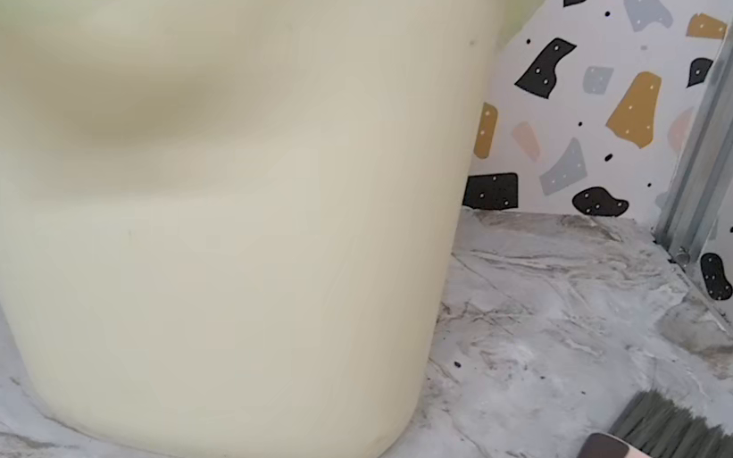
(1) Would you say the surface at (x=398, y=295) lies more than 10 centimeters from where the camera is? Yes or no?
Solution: Yes
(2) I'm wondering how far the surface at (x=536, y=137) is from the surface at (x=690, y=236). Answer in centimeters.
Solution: Approx. 15.6 centimeters
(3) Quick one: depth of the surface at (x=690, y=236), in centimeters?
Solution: Approx. 51.5 centimeters
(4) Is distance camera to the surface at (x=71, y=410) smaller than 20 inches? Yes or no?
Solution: Yes
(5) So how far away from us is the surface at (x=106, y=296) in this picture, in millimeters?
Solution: Approx. 213 millimeters
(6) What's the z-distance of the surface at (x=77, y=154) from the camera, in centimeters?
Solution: Approx. 18.7 centimeters
